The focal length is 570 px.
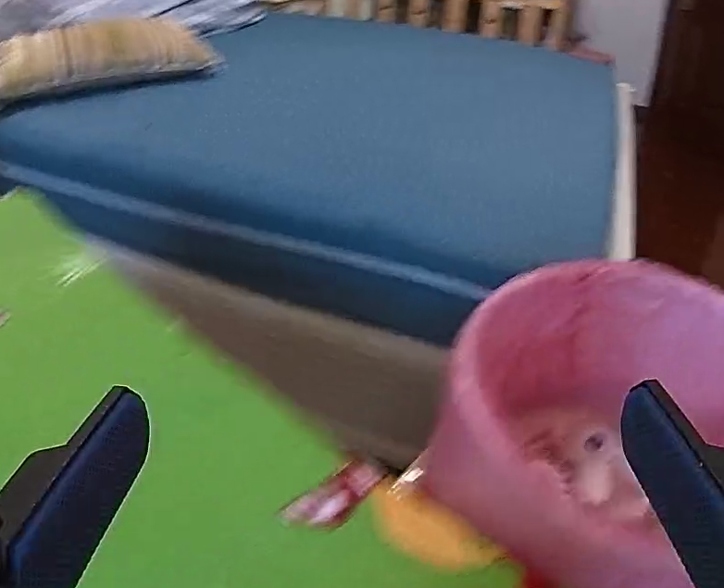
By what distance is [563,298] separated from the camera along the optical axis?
1.172ft

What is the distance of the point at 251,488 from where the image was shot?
239 millimetres

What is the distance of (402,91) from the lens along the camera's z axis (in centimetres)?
122.6

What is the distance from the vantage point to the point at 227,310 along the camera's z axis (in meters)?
0.886

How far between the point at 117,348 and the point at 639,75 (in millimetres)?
3874

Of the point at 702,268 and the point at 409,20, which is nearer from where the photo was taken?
the point at 702,268

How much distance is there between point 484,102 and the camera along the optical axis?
1.207m

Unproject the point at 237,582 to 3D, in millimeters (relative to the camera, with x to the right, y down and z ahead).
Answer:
(-49, 114, 200)

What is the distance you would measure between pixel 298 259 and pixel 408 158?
0.256 metres

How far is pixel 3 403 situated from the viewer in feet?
0.842

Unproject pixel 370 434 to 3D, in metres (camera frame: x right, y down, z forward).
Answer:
(0.013, 0.223, 0.887)

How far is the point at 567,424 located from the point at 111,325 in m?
0.322

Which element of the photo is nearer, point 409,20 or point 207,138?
point 207,138

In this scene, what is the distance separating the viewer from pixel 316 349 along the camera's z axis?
843 millimetres

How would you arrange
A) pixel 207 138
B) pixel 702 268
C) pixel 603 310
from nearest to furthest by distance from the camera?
pixel 603 310, pixel 207 138, pixel 702 268

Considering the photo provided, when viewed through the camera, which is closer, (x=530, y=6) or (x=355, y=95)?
(x=355, y=95)

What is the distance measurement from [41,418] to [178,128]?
31.61 inches

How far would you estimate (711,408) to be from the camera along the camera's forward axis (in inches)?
13.74

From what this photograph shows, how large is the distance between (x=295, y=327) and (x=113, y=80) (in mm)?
754

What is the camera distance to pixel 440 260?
0.707 meters

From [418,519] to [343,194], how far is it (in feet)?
1.939

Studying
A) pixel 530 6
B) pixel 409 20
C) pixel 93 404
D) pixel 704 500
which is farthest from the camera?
pixel 409 20

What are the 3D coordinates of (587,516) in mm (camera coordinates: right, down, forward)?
(86, 88, 198)
